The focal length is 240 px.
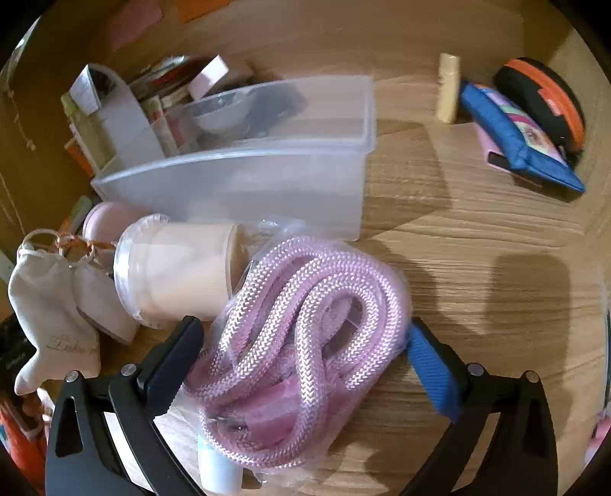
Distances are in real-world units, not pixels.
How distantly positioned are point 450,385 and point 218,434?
0.092 metres

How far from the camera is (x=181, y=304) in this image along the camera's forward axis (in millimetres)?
103

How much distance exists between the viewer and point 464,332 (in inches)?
4.13

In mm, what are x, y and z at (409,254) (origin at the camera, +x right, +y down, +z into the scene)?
(71, 0, 143)

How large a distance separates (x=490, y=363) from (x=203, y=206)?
219mm

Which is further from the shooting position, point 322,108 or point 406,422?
point 322,108

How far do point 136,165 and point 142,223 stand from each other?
0.164 meters

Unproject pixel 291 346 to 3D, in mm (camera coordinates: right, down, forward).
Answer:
(-4, 39, 94)

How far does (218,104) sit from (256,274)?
0.253 meters

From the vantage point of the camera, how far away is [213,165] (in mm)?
124

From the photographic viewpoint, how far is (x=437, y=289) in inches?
4.88

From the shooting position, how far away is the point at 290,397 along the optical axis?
0.081m

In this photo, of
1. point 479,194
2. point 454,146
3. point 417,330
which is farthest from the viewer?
point 454,146

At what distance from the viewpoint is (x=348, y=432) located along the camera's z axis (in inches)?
3.50

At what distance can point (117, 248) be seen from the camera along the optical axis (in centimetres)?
9.9

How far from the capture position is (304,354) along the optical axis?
0.283ft

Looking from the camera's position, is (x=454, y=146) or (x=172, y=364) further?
(x=454, y=146)
